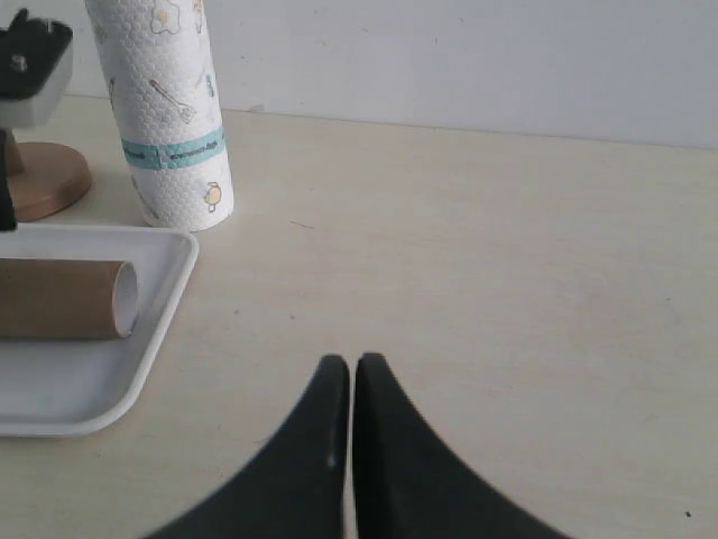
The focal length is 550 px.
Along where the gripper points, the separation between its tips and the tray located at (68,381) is 18.6 cm.
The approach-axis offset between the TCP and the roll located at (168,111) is 31.6 cm.
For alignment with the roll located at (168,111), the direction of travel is left.
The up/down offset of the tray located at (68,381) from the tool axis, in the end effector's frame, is 12.1 cm down.
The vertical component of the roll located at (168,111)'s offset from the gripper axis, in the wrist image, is 2.2 cm up.
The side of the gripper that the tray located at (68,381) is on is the left.
